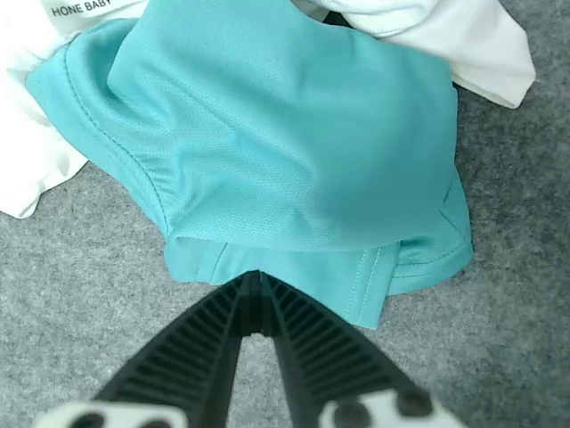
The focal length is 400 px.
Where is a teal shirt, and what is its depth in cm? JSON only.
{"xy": [286, 144], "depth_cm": 15.6}
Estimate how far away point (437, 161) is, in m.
0.184
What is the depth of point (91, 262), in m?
0.243
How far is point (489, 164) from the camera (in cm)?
21.1
